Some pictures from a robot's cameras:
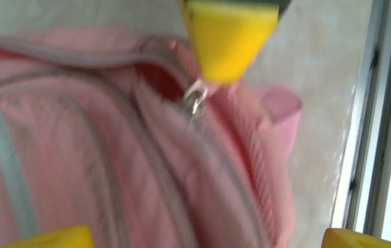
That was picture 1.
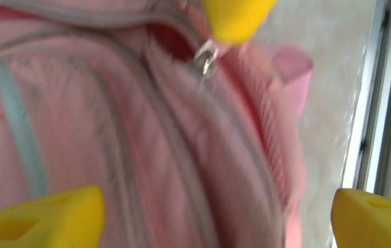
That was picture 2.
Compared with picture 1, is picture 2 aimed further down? yes
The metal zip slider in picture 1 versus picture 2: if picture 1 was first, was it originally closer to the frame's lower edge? yes
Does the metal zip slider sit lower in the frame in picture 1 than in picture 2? yes
